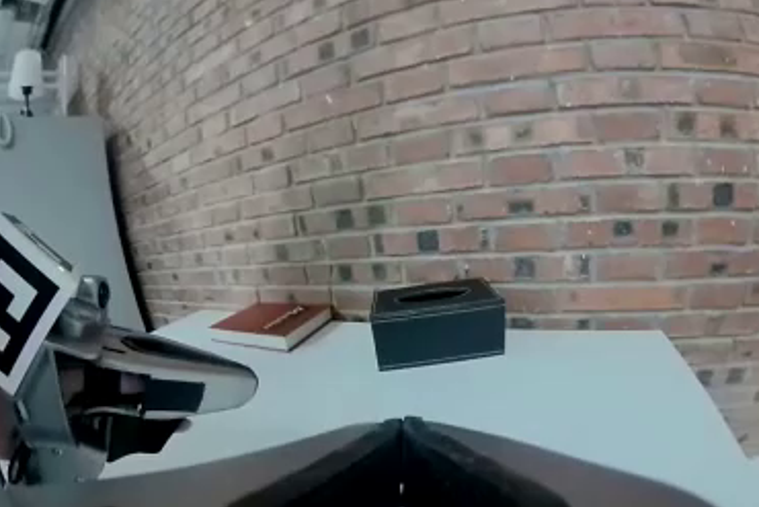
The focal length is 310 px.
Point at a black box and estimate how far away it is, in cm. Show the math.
Position in the image: (429, 325)
Endpoints: (374, 331), (502, 314)
Apparent size = √((502 − 374)² + (331 − 314)²) = 129 px
Real size ≈ 19.0 cm
Depth = focal length × real size / apparent size = 310 × 19.0 / 129 = 45.7 cm
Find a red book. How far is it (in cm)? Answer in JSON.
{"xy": [277, 327], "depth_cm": 59.3}
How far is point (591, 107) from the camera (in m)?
0.43
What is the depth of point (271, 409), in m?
0.39
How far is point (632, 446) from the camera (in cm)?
24.2
